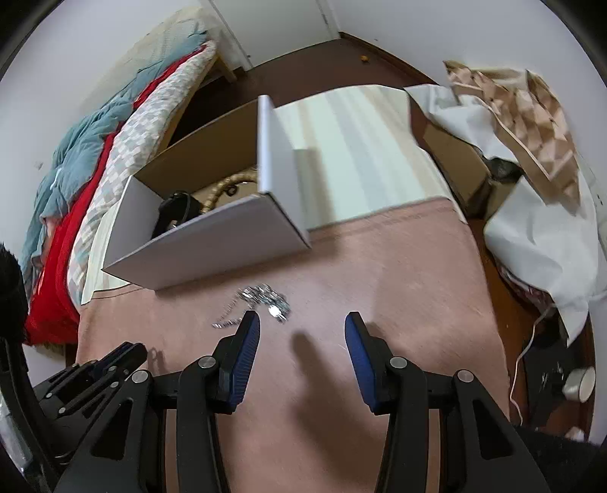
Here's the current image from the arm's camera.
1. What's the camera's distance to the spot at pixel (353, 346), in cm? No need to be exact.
9 centimetres.
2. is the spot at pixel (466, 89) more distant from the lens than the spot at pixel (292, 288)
Yep.
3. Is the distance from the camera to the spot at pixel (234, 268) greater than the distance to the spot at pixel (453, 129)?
Nope.
